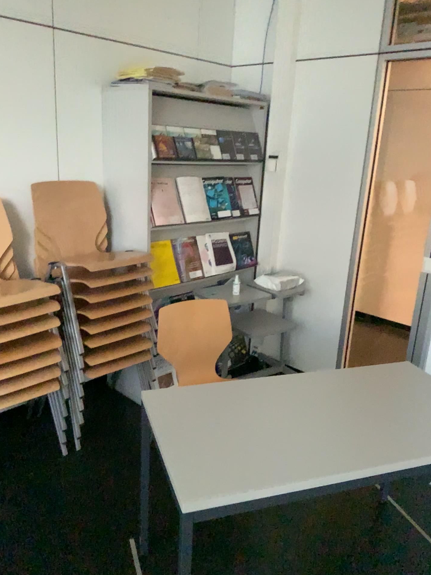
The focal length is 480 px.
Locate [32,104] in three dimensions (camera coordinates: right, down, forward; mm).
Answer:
(-951, -949, 2478)

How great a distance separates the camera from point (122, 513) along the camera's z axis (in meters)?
2.18

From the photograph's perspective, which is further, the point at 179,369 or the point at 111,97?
the point at 111,97

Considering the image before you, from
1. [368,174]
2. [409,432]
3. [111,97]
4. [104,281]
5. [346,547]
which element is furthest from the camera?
[368,174]

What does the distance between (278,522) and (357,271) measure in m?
1.60

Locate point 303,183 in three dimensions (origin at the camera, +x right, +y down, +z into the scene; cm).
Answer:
(59, -69, 320)

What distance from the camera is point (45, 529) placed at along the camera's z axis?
2.05m

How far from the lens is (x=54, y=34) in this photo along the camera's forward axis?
248cm

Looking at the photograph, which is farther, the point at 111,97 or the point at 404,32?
the point at 404,32

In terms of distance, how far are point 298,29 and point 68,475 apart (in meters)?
2.92

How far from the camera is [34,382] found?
2234 millimetres

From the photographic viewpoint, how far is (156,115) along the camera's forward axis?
2671 millimetres

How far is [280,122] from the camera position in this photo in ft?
10.6

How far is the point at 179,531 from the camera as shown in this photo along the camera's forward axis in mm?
1280

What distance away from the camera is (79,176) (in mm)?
2775

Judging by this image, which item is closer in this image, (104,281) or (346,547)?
(346,547)

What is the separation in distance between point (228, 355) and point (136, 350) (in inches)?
20.4

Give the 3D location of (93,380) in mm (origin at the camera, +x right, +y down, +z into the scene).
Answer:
(-787, 597, 3098)

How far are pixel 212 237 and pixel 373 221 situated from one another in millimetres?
2072

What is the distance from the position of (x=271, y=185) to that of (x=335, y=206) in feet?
1.64

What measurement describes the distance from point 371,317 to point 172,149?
2.92 meters

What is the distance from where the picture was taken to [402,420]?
64.9 inches

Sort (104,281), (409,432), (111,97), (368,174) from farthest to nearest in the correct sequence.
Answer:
(368,174)
(111,97)
(104,281)
(409,432)
